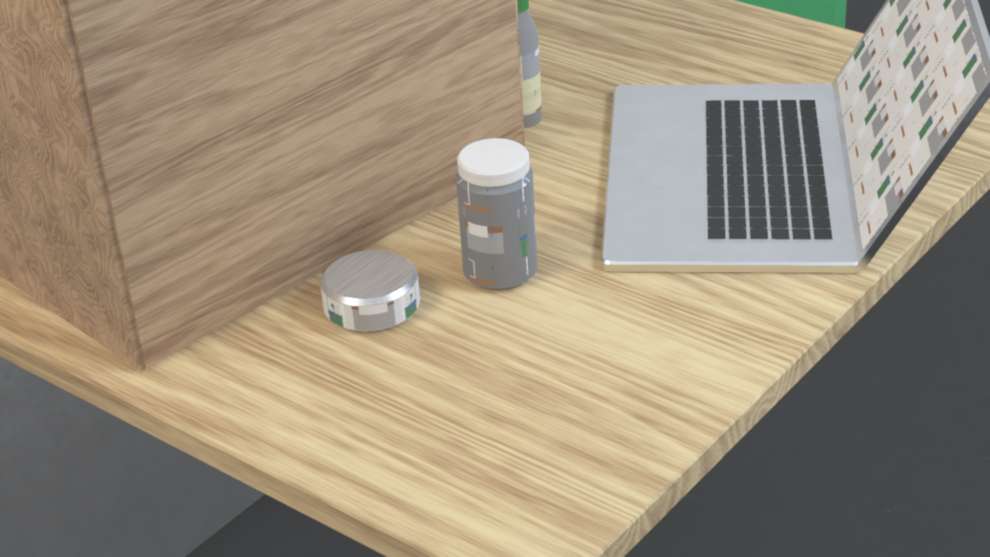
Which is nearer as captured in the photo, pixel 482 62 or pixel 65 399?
pixel 482 62

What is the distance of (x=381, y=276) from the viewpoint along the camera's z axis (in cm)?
150.4

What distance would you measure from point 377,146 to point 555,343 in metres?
0.255

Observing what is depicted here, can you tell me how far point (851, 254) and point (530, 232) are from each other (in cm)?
28.5

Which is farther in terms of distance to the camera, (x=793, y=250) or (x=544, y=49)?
(x=544, y=49)

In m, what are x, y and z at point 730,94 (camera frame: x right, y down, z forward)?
(0.244, -0.190, 1.792)

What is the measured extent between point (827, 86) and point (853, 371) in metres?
1.179

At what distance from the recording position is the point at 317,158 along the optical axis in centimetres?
151.9

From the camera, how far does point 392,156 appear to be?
158.6 cm

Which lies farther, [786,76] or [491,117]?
[786,76]

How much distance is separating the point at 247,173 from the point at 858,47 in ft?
2.195

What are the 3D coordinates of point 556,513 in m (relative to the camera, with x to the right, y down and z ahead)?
(0.046, 0.175, 1.289)

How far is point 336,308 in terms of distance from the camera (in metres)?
1.488

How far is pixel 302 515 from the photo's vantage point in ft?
8.754

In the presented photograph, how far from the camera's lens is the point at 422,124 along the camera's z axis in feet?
5.247

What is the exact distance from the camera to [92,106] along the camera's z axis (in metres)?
1.328

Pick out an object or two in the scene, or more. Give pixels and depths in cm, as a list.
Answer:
- jar (496, 213): 148.7 cm

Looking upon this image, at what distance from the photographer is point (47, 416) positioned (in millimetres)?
2288
